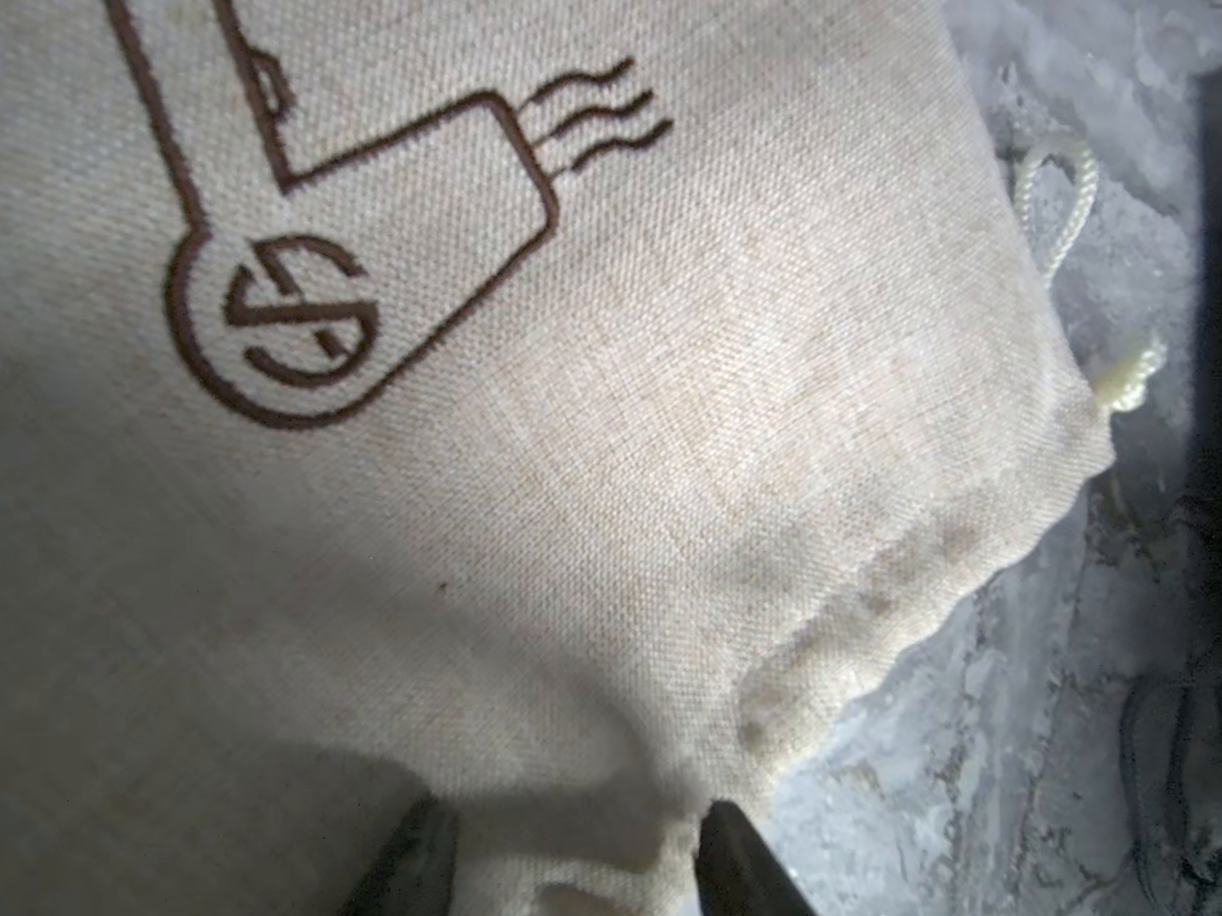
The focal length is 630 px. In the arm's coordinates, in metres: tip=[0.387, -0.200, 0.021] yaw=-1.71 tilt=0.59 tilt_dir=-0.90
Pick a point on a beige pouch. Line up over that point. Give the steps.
Beige pouch: pixel (370, 377)
Where the gripper would land: (576, 839)
Error right in the picture ≈ -0.029 m
Error up in the picture ≈ 0.065 m
Picture right, in the arm's axes = (cos(yaw), sin(yaw)) = (cos(-1.71), sin(-1.71)) = (-0.139, -0.990)
Picture up, in the arm's axes = (-sin(yaw), cos(yaw)) = (0.990, -0.139)
Move = error right × picture right + error up × picture up = -0.029 × (-0.139, -0.990) + 0.065 × (0.990, -0.139) = (0.068, 0.020) m
Goal = tip + move = (0.387, -0.200) + (0.068, 0.020) = (0.455, -0.180) m
Length of the move = √(0.068² + 0.020²) = 0.071 m
Lined up to begin with (within 0.02 m)? 0.071 ≥ 0.02, so no
